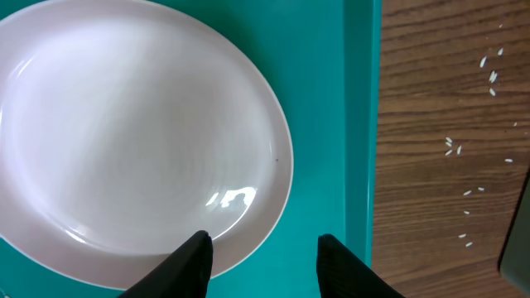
Q1. what in-plane offset gets the end effector aligned with the teal tray near column 308, row 40 in the wrist cam view
A1. 26 mm right and 60 mm up

Q2. Tell me the sideways offset of the small plate near column 146, row 147 relative to the end effector.
A2. 76 mm left

Q3. How much more forward travel do the fingers need to be level with the teal tray near column 308, row 40?
A3. 102 mm

Q4. What's the remaining forward stroke to the small plate near column 146, row 147?
A4. 84 mm

